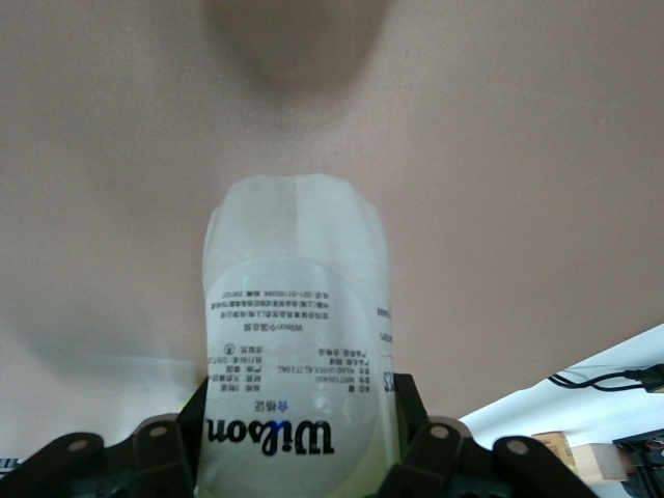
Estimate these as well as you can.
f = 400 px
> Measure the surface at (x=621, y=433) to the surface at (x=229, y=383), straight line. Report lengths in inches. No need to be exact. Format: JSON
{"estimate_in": 54}
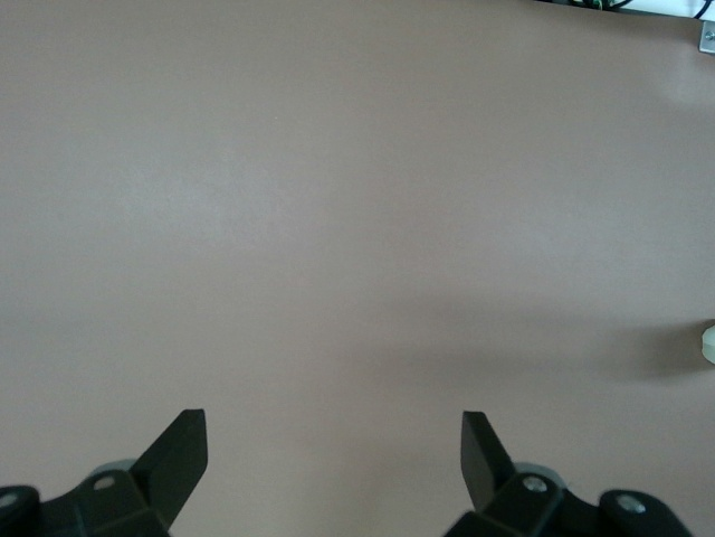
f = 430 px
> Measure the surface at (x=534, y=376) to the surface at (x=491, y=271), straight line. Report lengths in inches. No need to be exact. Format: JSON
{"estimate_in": 7}
